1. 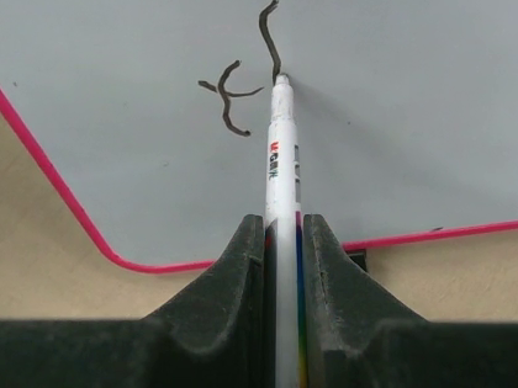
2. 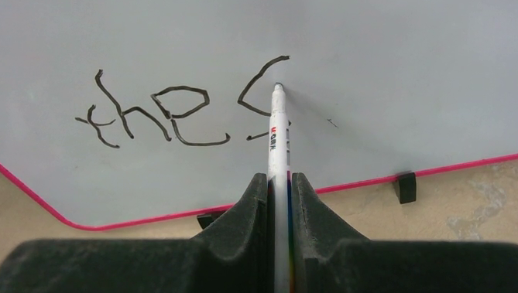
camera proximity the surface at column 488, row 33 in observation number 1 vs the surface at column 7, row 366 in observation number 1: surface at column 7, row 366 in observation number 1
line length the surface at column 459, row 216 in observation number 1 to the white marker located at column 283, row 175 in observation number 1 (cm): 12.8
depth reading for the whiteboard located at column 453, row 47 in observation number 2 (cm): 17.2
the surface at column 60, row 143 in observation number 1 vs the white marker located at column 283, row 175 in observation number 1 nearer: white marker located at column 283, row 175 in observation number 1
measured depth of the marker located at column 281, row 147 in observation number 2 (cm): 15.8
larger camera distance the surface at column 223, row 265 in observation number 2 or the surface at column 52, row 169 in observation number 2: surface at column 52, row 169 in observation number 2
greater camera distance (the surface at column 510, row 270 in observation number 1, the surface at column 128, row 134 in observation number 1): surface at column 510, row 270 in observation number 1
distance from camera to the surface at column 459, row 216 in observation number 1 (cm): 25.0
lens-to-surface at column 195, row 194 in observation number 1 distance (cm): 24.6
